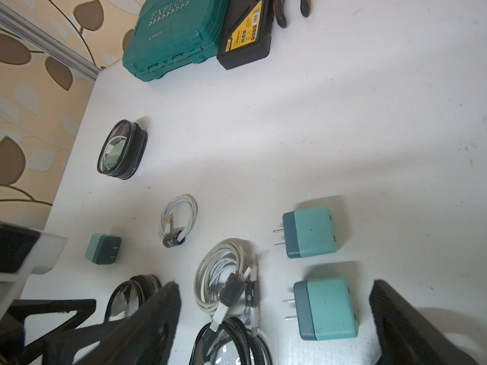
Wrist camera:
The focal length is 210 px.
Q1. In order to align with the teal plug adapter located at (307, 224), should the arm translate left or right?
A1. right

Q2. Is the teal plug adapter located at (307, 224) still farther away than 18 centimetres along the line the tool tip is pointing? True or false?
A2. false

